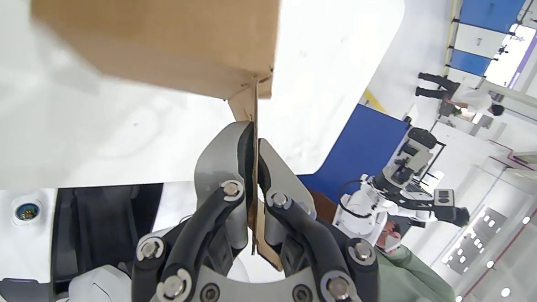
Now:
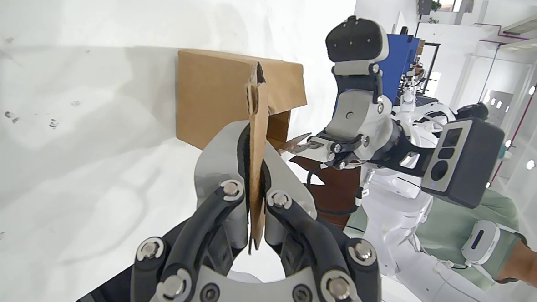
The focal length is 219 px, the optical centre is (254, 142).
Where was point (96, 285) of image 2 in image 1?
[146, 181]
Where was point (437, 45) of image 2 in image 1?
[443, 145]
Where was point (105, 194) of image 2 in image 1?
[180, 130]
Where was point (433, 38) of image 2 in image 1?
[446, 139]
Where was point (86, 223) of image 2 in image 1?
[165, 140]
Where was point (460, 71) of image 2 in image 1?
[462, 178]
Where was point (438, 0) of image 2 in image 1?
[460, 107]
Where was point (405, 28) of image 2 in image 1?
[408, 118]
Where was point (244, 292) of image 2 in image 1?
on the gripper
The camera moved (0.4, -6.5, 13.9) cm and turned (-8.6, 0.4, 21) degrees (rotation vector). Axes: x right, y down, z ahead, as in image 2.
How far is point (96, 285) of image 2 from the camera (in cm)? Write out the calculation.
Match in image 1: (146, 181)
Lens distortion: too large to triangulate
Depth by eye ≈ 18.4 cm
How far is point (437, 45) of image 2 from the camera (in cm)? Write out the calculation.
Match in image 1: (443, 145)
Lens distortion: too large to triangulate
Depth by eye ≈ 303.3 cm
